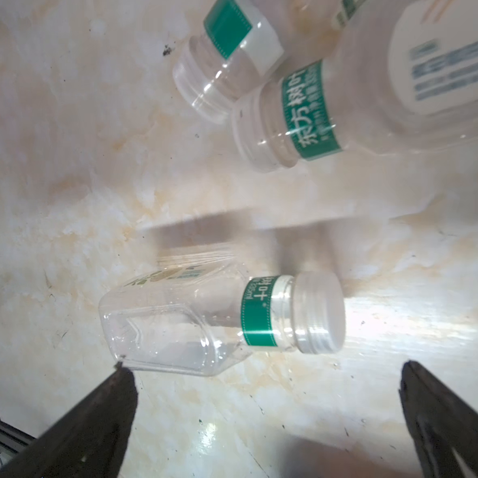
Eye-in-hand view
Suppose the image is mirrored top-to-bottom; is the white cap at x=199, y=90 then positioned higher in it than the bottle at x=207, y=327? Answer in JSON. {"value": "no"}
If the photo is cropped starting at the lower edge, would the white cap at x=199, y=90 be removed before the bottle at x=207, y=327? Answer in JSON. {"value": "no"}
